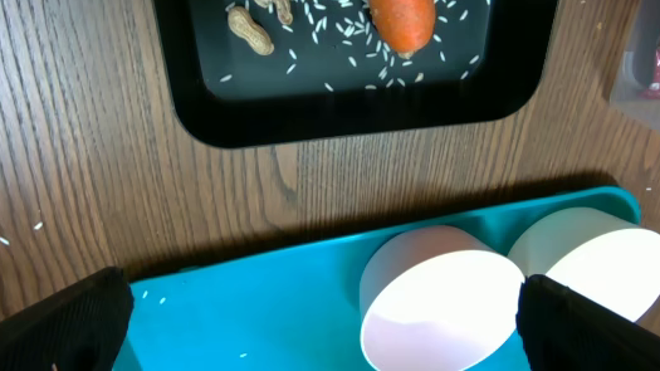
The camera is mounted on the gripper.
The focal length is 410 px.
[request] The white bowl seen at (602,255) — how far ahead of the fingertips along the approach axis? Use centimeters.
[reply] 14.8 centimeters
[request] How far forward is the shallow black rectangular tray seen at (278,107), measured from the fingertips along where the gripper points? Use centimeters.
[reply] 14.4 centimeters
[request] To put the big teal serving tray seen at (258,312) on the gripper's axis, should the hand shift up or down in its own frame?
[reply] down
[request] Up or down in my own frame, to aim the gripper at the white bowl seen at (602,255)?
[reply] down
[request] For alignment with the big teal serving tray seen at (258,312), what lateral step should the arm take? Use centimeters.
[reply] left 4.9 centimeters
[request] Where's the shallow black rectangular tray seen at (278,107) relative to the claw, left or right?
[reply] left
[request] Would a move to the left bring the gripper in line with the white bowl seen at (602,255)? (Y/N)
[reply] N
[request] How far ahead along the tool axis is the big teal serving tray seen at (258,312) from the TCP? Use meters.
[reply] 0.145 meters
